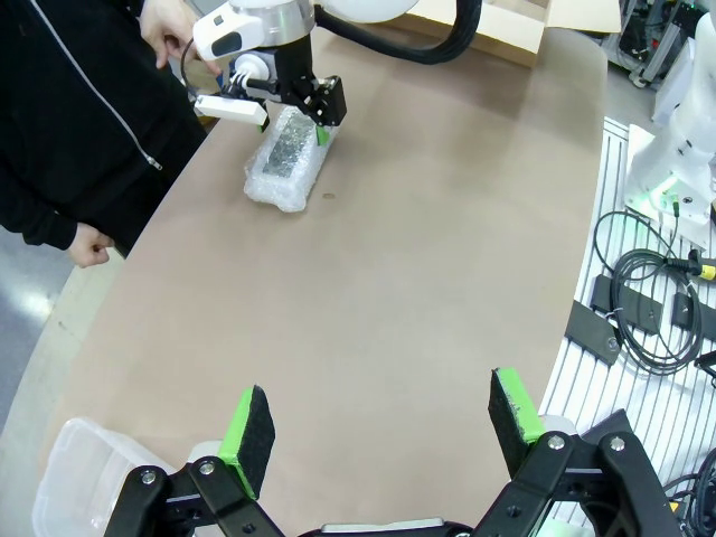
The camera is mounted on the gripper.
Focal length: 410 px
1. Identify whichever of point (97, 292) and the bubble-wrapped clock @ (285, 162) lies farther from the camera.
Point (97, 292), I'd say.
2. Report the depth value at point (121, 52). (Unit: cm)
The camera is 48.2 cm from point (121, 52).
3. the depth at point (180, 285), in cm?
Depth: 51.5 cm.
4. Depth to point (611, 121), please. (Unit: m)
Somewhere near 0.742 m.
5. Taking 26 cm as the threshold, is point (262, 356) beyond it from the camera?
Yes.
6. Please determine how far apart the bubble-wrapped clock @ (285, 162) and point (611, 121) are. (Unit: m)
I'd say 0.734 m.
